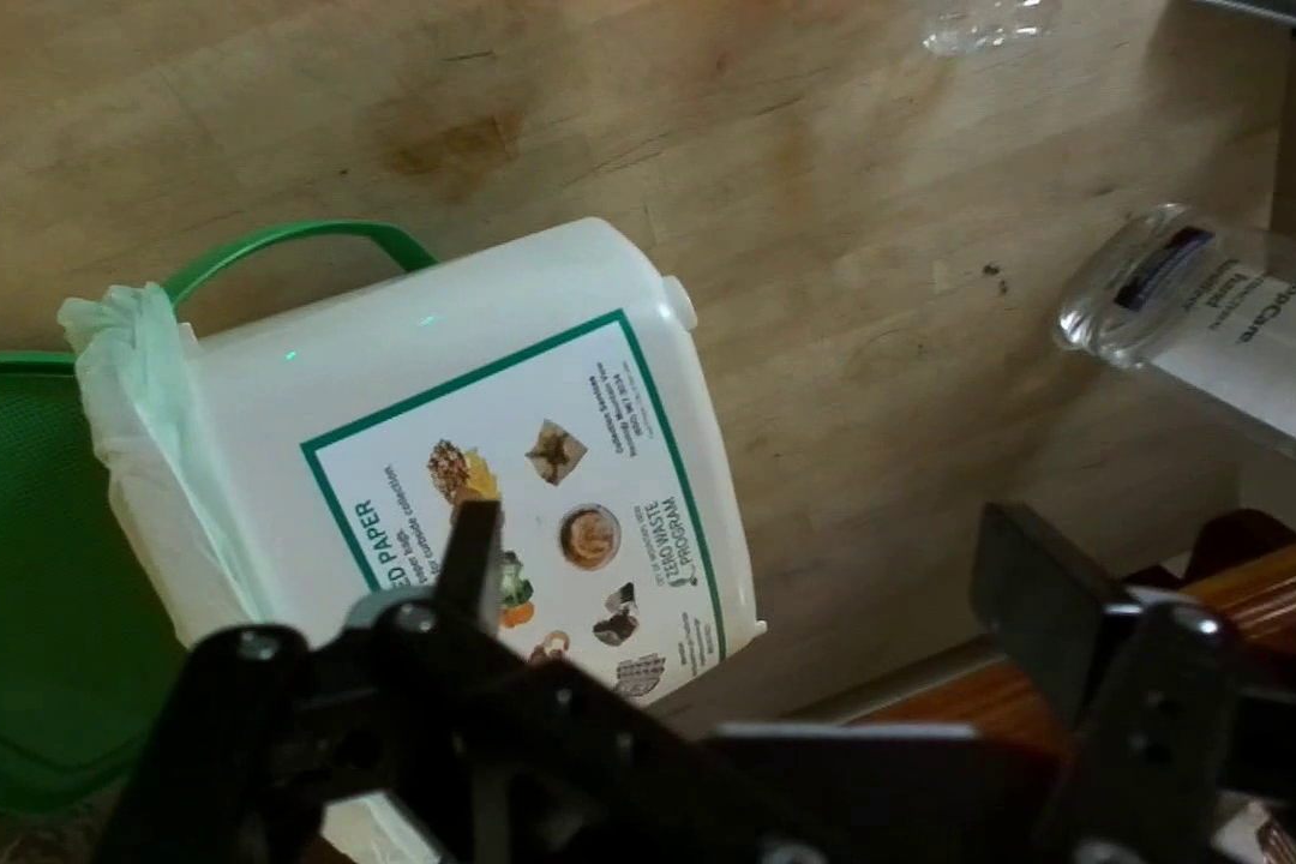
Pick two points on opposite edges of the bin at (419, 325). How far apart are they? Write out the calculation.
True size: about 21.0 cm
Edge pixels: (125, 533), (723, 446)
Size in the image = sqrt((723 - 125)^2 + (533 - 446)^2) = 604 px
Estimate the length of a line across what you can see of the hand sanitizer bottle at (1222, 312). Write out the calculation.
True size: about 8.5 cm
Edge pixels: (1191, 386), (1257, 232)
Size in the image = sqrt((1257 - 1191)^2 + (386 - 232)^2) = 168 px
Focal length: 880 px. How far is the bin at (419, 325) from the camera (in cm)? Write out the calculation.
Depth = focal length * true size / size in the image = 880 * 21.0 / 604 = 30.6 cm
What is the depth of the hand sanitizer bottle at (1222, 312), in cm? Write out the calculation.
Depth = focal length * true size / size in the image = 880 * 8.5 / 168 = 44.5 cm
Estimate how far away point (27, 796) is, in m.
0.496
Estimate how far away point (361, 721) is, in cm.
11.3
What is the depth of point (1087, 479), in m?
0.618
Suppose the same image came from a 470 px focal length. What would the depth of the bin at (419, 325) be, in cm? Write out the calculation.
Depth = focal length * true size / size in the image = 470 * 21.0 / 604 = 16.3 cm
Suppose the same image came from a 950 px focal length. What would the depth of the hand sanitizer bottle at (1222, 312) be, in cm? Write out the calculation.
Depth = focal length * true size / size in the image = 950 * 8.5 / 168 = 48.1 cm
